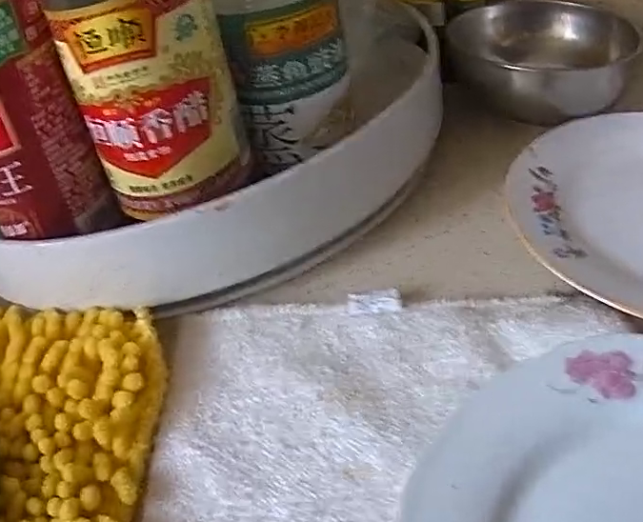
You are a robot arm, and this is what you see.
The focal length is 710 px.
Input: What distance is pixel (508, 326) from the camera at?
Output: roughly 11.2 inches
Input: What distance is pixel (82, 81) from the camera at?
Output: roughly 10.7 inches
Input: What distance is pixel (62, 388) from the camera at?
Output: roughly 11.5 inches
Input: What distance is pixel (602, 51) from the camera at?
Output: roughly 16.2 inches
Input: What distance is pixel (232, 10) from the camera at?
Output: roughly 11.7 inches
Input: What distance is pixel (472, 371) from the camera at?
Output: roughly 10.7 inches
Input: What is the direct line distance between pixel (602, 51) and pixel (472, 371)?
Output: roughly 9.9 inches
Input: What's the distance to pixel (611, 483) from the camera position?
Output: roughly 8.4 inches
